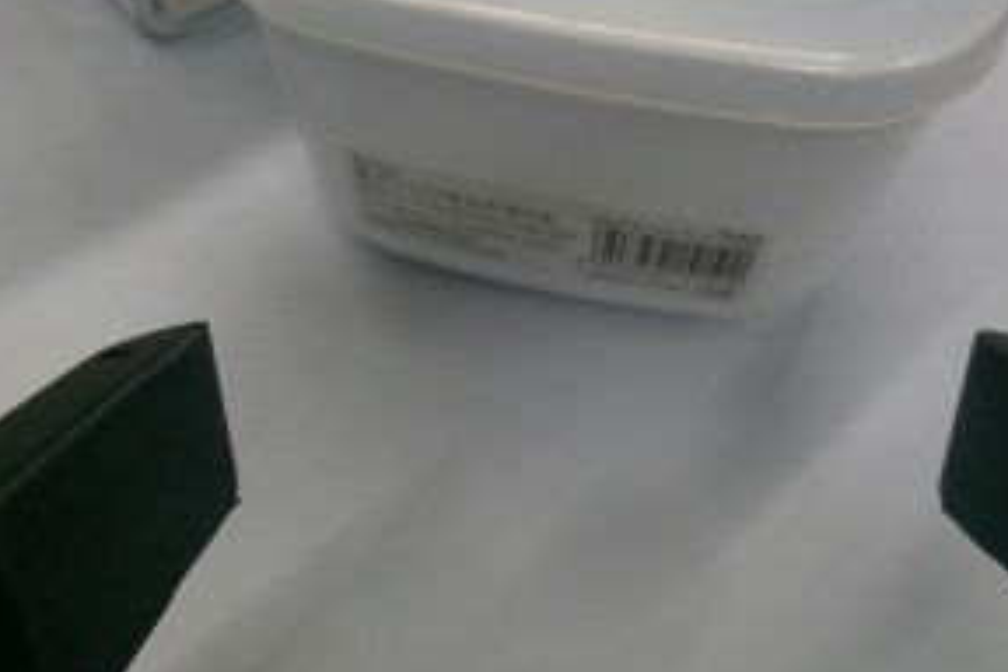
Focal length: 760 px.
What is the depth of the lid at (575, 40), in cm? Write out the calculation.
True span ≈ 8.4 cm
Edges: (334, 40), (1002, 40)
Apparent span = 1002 - 334 = 668 px
Distance from the camera = focal length · true span / apparent span = 760 · 8.4 / 668 = 9.6 cm
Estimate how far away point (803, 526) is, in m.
0.124
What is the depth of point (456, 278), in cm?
14.8
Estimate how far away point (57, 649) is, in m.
0.062
